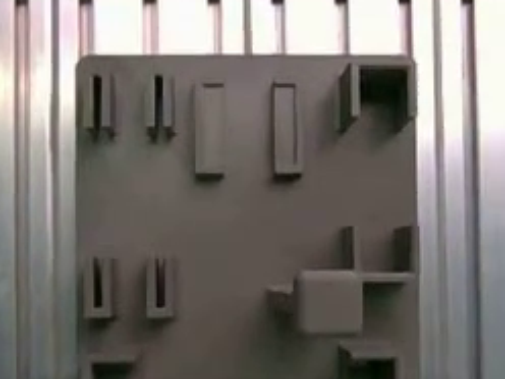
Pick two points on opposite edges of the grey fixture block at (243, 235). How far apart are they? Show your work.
True size ≈ 19.9 cm
Edges: (78, 235), (416, 235)
Size in the image = 416 − 78 = 338 px
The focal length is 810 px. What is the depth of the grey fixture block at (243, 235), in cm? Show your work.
Distance = focal length × true size / size in the image = 810 × 19.9 / 338 = 47.7 cm
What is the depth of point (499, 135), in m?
0.504
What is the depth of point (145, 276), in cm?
48.2
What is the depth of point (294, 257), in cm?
48.6
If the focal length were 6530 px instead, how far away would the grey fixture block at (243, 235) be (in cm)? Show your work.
Distance = focal length × true size / size in the image = 6530 × 19.9 / 338 = 384.5 cm
